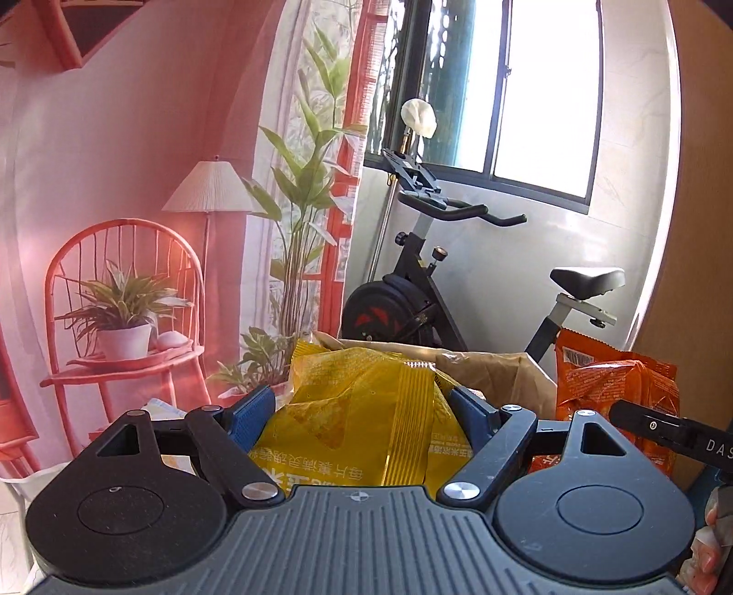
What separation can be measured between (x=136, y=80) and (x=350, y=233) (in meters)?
0.780

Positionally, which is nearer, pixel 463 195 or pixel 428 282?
pixel 428 282

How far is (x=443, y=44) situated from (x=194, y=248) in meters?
1.642

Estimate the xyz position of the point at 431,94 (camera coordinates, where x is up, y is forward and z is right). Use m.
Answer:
(1.136, 1.512, 0.372)

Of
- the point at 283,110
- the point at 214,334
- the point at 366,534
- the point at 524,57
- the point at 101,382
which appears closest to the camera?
the point at 366,534

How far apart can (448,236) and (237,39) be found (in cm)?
113.0

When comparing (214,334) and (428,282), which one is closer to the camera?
(214,334)

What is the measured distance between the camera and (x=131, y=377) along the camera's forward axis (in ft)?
2.259

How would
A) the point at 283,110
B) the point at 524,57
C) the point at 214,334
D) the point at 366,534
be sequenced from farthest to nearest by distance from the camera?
the point at 524,57
the point at 214,334
the point at 283,110
the point at 366,534

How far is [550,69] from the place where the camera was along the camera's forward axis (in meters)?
1.030

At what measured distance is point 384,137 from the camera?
1.618 metres

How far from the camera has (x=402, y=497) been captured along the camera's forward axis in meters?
0.059

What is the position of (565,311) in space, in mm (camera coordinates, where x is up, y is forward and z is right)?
(-2, 881, 601)

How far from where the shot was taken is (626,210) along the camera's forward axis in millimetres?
880

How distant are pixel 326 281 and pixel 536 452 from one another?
1.015m

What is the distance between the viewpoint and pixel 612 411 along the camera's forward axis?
177 millimetres

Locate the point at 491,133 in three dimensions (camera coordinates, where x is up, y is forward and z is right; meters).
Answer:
(0.794, 1.312, 0.588)

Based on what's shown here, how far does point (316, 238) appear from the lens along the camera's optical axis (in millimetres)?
991

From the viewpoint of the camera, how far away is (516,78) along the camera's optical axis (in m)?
1.165

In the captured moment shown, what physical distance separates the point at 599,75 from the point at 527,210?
68.5cm

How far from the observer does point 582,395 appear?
202 mm

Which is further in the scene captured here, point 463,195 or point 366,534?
point 463,195

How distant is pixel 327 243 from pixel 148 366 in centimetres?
62.6
